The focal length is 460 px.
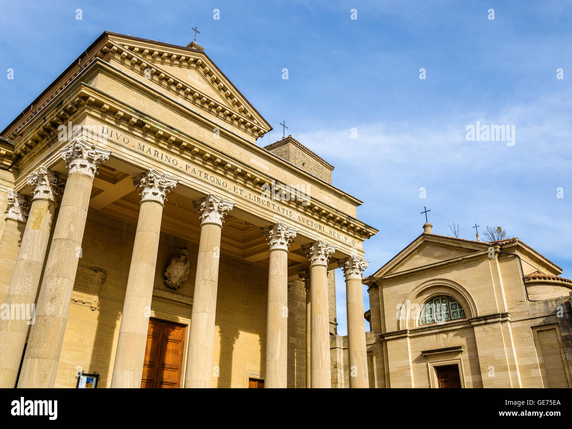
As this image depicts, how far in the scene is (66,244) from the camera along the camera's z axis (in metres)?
11.3

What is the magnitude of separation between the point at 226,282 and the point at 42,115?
9.78m

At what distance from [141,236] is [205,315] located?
2.89 m

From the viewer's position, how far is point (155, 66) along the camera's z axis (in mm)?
17060

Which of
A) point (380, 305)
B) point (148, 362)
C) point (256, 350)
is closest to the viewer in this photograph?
point (148, 362)

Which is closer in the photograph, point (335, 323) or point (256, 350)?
point (256, 350)

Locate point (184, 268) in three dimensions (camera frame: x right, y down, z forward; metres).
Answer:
(-4.07, 2.17, 18.37)

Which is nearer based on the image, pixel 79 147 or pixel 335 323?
pixel 79 147

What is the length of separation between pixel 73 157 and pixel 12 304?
4179mm

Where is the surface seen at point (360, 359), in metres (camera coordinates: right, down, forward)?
(2.90, 5.65, 17.78)

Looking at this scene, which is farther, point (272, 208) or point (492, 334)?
point (492, 334)

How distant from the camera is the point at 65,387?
1394 cm

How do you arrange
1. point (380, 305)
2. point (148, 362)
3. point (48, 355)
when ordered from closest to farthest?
1. point (48, 355)
2. point (148, 362)
3. point (380, 305)

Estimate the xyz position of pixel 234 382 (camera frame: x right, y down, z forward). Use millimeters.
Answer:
(-2115, 6852, 18686)

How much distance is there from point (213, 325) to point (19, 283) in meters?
5.33

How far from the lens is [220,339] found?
61.9 ft

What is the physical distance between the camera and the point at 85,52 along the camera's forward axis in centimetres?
1728

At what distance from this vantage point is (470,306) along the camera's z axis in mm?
22473

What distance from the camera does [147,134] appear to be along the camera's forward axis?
13678 mm

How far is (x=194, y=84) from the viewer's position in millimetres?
18577

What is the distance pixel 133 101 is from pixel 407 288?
58.3 ft

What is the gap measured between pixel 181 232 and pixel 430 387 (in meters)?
13.6

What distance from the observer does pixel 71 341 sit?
14614mm
